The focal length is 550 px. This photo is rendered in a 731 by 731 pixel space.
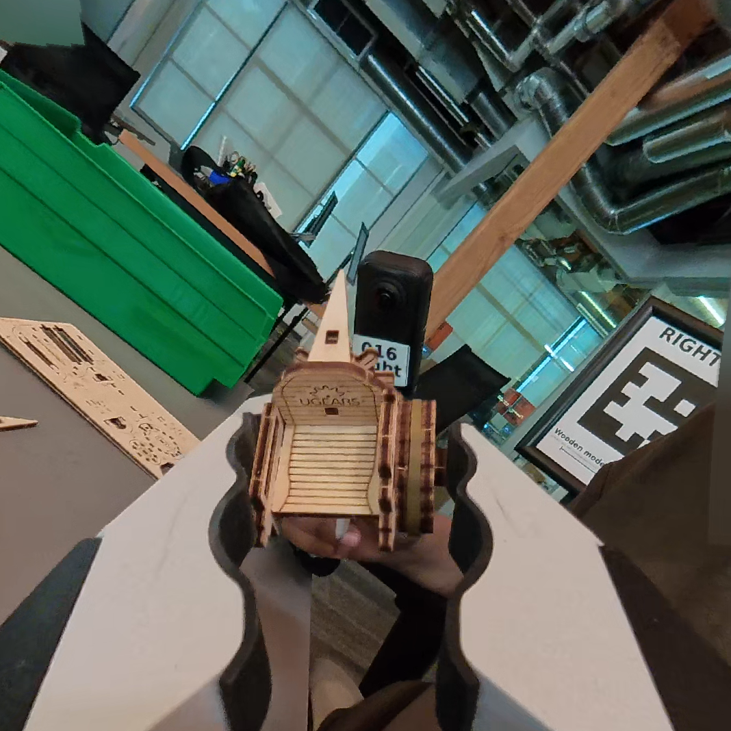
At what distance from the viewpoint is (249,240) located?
1714mm

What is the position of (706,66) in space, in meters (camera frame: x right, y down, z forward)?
(1.379, -1.146, 2.540)

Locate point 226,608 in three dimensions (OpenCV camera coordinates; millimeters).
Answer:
(-20, 35, 73)

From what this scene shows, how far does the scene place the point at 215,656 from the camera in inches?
2.58

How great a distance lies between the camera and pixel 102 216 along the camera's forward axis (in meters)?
0.468

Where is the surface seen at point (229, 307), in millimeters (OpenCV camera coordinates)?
(-115, -40, 484)

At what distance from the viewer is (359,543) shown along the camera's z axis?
327 mm

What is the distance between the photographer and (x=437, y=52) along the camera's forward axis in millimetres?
4840

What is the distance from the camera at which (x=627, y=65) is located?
2.854 m

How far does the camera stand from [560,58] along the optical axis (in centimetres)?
385.7

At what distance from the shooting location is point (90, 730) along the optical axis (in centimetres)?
5.6

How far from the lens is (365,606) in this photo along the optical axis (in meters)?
2.234
